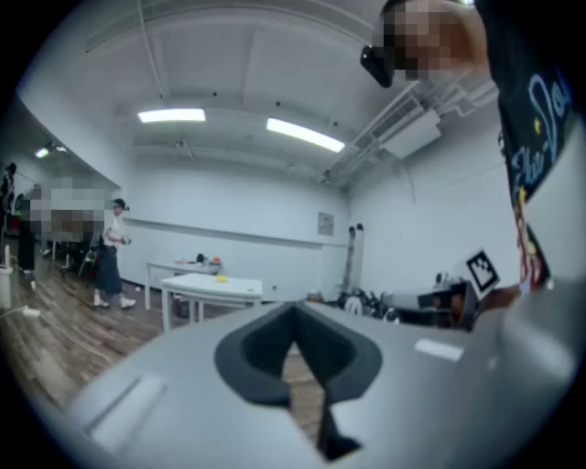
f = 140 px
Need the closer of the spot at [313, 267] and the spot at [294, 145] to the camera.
spot at [294, 145]
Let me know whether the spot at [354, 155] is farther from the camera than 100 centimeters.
yep
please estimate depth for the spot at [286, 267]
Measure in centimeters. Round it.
304
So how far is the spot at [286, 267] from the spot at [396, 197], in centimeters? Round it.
270
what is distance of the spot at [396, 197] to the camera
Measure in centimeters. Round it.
224
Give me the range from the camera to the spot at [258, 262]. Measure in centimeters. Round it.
288
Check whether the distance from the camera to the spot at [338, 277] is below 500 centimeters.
yep
